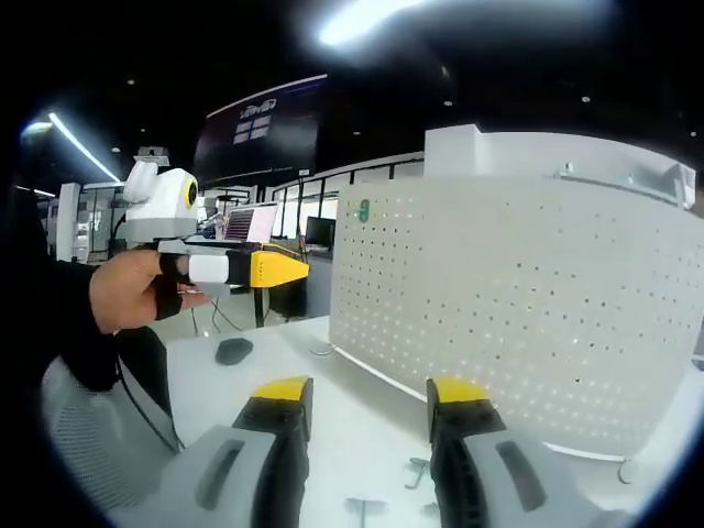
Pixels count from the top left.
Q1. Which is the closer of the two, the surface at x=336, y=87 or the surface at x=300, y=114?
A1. surface at x=300, y=114

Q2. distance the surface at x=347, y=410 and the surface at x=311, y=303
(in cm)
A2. 231.0

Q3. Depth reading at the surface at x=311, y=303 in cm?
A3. 255.1

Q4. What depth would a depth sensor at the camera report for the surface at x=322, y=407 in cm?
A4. 32.1

